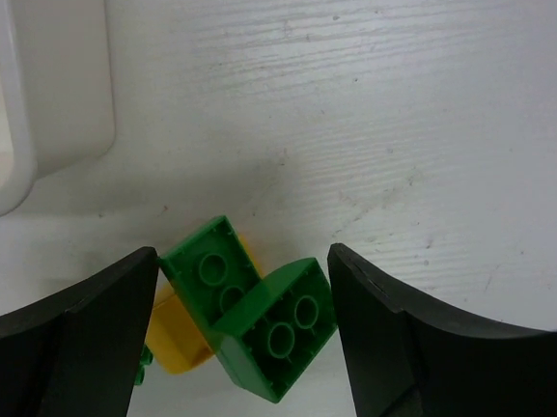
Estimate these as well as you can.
In the real world, how wide is the green block located at 269,336 (cm)?
Answer:
3.3 cm
How long is the green block located at 269,336 from one end to the other (cm)?
Answer:
5.2 cm
